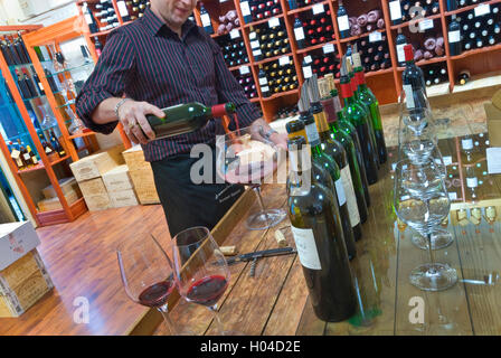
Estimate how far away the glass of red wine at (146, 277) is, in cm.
92.0
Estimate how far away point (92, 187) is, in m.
5.500
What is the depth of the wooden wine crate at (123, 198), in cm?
537.5
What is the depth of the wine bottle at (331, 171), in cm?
96.5
